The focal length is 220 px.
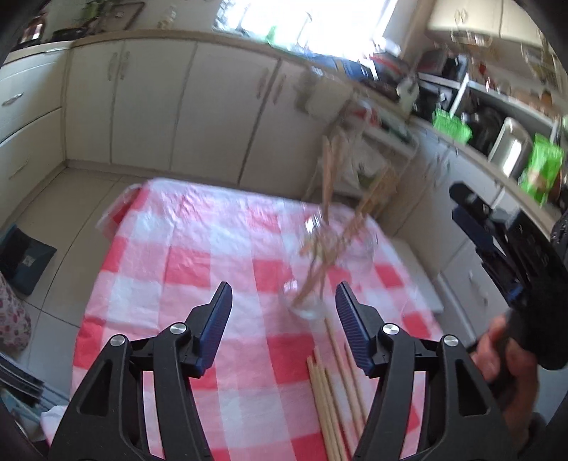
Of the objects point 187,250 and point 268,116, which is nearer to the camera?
point 187,250

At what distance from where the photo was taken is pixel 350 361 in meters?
0.209

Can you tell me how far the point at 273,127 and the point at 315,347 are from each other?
92.0cm

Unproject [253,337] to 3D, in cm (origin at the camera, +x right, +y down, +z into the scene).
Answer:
(-2.9, 10.8, 20.1)

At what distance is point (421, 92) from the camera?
3.208 ft

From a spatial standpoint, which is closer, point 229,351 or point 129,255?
point 229,351

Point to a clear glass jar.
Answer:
(319, 277)

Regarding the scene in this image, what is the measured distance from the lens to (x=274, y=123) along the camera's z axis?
898mm

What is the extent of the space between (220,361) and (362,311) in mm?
149

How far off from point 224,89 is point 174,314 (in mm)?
908

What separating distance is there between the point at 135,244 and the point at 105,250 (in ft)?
2.022

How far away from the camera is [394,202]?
3.306ft

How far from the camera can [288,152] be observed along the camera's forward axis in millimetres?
997

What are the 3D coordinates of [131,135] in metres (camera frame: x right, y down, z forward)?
(-0.734, -0.462, 0.800)

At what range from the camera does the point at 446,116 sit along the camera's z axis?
2.277ft

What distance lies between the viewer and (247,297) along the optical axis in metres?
0.236

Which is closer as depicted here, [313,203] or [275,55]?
[275,55]

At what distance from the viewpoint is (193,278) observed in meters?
0.227
